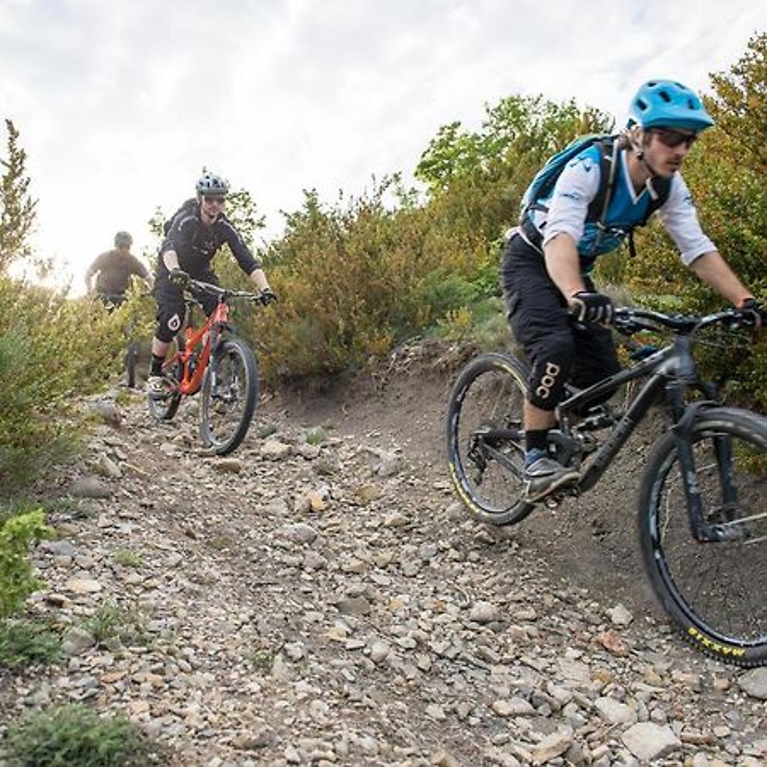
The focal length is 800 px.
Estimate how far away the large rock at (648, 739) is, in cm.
327.3
